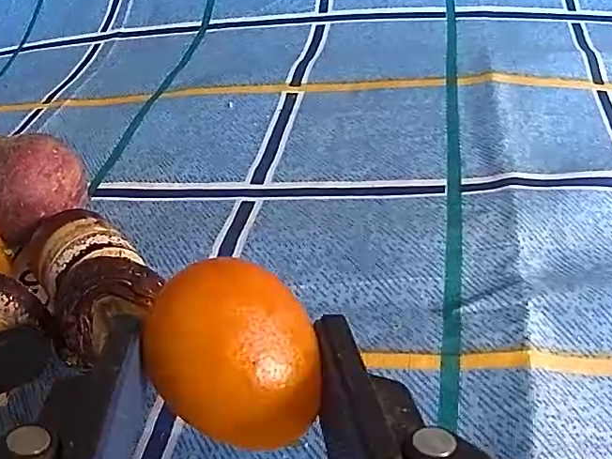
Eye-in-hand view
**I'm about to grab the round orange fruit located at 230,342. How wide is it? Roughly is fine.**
3 cm.

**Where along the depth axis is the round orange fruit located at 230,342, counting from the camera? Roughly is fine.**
10 cm.

